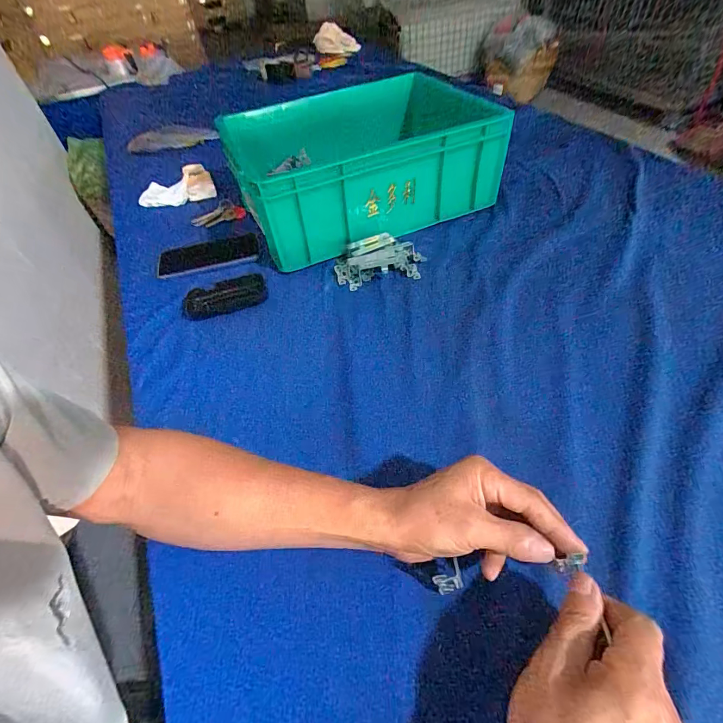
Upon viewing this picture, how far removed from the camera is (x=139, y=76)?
5.169 feet

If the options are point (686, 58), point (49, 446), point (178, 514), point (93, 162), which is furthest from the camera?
point (686, 58)

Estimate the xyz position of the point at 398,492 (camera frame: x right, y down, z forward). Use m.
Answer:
(0.028, 0.101, 0.303)

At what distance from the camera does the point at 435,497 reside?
28.5 centimetres

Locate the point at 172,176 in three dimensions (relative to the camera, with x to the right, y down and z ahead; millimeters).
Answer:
(-500, -489, 1037)

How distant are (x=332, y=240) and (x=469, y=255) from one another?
0.707ft

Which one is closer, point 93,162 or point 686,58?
point 93,162

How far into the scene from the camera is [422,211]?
24.75 inches

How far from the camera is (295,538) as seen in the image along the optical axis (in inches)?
12.54

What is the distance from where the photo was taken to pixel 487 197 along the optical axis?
2.153 feet

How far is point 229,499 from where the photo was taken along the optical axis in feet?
1.050

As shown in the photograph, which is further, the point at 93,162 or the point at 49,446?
the point at 93,162

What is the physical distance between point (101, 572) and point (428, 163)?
2.109 feet

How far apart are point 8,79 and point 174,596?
1.647 m

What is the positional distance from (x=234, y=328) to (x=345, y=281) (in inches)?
6.94

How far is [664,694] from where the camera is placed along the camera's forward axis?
0.658ft

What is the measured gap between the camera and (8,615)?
201 millimetres

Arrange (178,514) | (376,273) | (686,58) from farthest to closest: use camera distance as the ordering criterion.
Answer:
(686,58) → (376,273) → (178,514)

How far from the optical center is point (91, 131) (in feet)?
4.320

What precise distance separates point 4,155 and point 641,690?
1.662m

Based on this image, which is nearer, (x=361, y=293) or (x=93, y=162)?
(x=361, y=293)

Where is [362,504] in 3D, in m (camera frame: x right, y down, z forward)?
(0.001, 0.110, 0.302)

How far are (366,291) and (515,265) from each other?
0.757 feet
